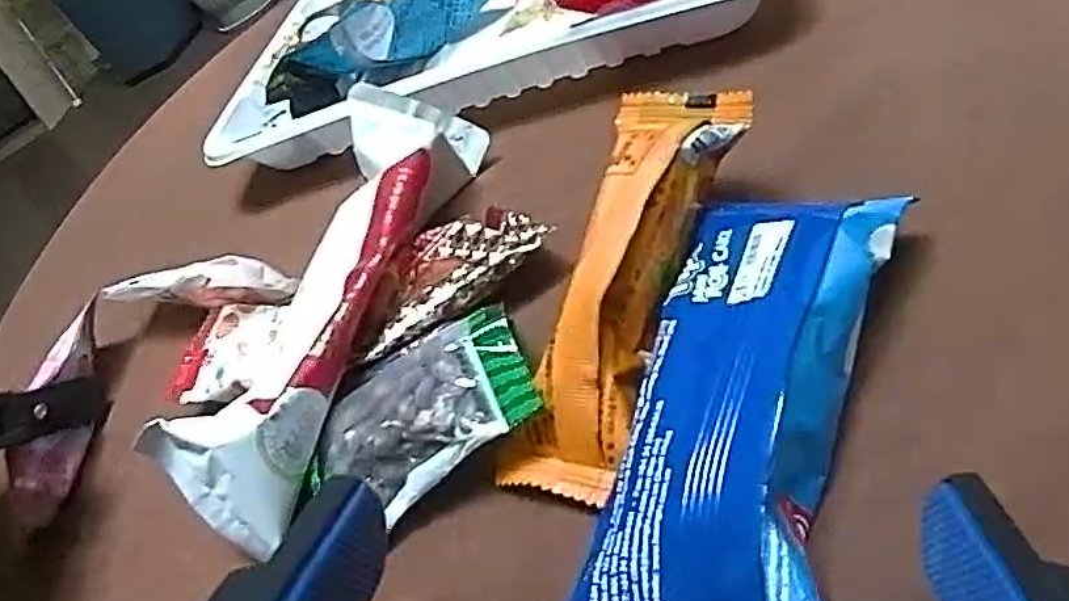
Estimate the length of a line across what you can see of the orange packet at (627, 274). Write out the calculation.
Real span ≈ 10.9 cm
Endpoints: (551, 492), (691, 95)
Apparent span = √((691 - 551)² + (492 - 95)²) = 421 px
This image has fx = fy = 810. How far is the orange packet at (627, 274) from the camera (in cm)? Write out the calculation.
Depth = focal length × real span / apparent span = 810 × 10.9 / 421 = 21.0 cm
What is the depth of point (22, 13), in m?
2.057
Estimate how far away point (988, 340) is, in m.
0.174
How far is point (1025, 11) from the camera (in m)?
0.251
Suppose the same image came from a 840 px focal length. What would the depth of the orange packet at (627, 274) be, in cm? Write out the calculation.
Depth = focal length × real span / apparent span = 840 × 10.9 / 421 = 21.7 cm
